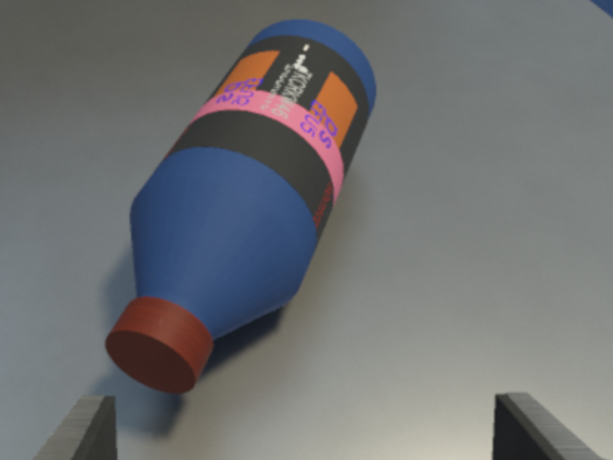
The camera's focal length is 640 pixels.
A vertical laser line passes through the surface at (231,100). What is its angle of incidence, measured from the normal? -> 18 degrees
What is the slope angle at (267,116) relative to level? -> 12 degrees
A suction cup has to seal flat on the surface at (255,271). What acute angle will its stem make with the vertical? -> 66 degrees
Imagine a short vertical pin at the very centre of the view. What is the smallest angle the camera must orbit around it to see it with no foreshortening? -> 45 degrees
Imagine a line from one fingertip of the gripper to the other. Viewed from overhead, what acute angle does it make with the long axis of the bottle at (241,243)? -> 70 degrees
